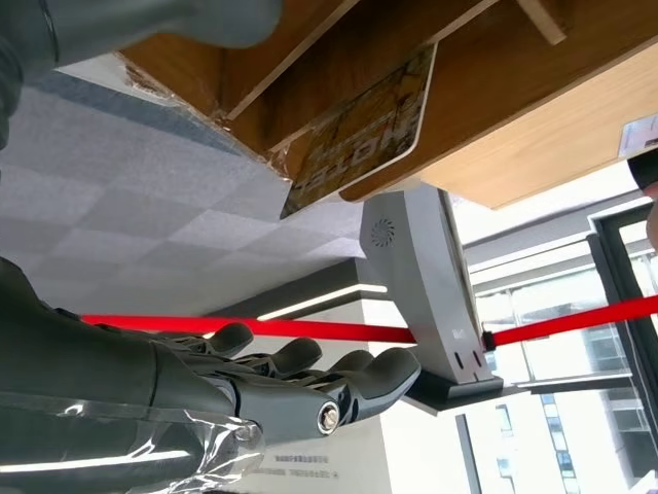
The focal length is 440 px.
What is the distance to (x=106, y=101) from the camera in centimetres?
144.9

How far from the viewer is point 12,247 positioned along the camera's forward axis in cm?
245.9

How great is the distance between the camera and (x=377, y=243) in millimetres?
1443

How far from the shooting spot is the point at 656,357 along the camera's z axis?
3107 mm

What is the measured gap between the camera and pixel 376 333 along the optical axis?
123.8cm

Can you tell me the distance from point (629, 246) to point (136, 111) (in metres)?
3.559

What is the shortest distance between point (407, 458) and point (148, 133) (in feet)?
9.272

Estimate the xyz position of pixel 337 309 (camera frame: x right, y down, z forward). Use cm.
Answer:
(6.4, 50.4, 359.9)

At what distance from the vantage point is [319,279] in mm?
3805

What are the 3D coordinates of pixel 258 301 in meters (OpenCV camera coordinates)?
(-0.696, 0.529, 4.300)

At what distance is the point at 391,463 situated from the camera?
308.1 cm

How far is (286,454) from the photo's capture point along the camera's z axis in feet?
12.231

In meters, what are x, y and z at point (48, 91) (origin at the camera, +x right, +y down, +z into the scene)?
(-0.903, -0.503, 1.359)

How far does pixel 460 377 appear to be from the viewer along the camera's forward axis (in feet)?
3.981
